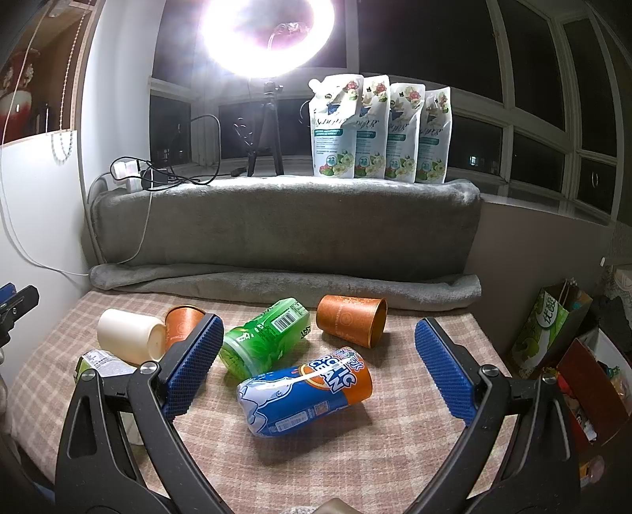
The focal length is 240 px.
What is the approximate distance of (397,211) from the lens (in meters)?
0.372

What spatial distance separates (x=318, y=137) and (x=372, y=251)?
25.3 centimetres

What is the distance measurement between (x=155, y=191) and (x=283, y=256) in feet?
0.928

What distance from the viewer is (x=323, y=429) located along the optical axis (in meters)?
0.201

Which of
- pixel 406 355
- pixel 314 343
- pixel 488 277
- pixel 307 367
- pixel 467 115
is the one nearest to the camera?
pixel 307 367

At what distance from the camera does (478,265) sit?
0.402m

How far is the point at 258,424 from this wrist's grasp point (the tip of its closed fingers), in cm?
12.9

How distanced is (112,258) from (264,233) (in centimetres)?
41.6

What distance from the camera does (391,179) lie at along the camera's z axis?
1.567ft

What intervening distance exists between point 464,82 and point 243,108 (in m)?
1.133

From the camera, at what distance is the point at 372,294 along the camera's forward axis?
1.217 ft

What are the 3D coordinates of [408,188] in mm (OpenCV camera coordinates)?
(147, -99, 364)

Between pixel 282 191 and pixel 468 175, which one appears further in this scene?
pixel 468 175

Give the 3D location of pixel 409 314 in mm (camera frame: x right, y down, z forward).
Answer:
(152, 106, 371)

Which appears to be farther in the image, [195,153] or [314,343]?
[195,153]

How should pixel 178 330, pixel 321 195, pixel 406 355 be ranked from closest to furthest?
pixel 178 330 < pixel 406 355 < pixel 321 195

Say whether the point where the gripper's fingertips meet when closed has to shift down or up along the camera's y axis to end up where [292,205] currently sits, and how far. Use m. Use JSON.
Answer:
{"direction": "up", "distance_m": 0.107}

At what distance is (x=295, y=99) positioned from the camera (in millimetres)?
988

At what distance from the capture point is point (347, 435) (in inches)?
7.56

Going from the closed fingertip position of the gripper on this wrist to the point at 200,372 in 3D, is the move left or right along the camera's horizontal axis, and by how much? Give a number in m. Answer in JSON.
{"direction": "left", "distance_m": 0.050}

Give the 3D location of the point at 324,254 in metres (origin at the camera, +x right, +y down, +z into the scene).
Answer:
(0.012, 0.008, 0.409)

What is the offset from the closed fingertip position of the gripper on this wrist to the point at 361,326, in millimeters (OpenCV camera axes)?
(53, 57, 156)

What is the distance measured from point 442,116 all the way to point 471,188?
18.1 centimetres

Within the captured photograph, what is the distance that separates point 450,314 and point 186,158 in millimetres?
1210

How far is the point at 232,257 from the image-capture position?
423 mm

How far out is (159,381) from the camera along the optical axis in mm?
61
